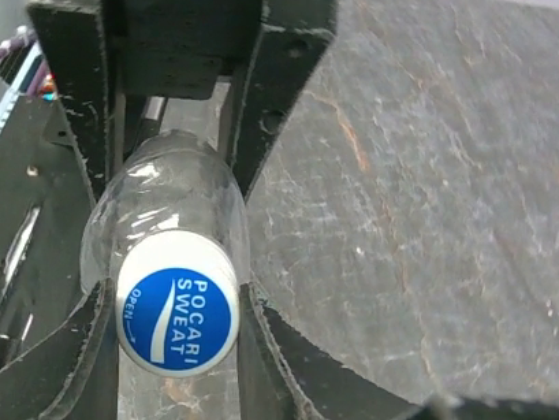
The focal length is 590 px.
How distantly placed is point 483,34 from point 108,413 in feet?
2.009

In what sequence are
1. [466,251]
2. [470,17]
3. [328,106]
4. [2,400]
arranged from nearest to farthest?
[2,400] < [466,251] < [328,106] < [470,17]

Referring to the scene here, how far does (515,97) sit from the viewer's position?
0.575 meters

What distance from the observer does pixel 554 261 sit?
456mm

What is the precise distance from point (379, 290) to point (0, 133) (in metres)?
0.301

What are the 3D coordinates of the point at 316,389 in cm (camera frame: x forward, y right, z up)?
(8.2, 0.5, -2.5)

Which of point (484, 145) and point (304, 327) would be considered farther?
point (484, 145)

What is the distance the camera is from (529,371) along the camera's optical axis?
39.4 centimetres

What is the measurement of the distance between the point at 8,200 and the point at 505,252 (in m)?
0.356

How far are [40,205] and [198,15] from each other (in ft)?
0.871

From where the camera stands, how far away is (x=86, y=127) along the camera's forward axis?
19.3cm

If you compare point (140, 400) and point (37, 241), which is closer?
point (140, 400)

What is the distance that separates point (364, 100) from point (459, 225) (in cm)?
14.3

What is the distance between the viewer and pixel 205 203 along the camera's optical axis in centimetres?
18.2

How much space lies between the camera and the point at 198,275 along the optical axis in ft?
0.454

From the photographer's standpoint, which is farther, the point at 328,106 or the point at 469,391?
the point at 328,106

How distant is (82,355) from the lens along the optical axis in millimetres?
91

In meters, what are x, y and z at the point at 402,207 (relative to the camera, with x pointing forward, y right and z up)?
(0.463, 0.090, 0.002)

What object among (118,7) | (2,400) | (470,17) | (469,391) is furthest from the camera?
(470,17)

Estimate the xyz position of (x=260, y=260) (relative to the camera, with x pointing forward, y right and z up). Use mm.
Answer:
(408, -14, -35)

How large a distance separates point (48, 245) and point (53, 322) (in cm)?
5.7

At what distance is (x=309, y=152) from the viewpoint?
482mm

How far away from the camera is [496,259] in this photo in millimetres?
447
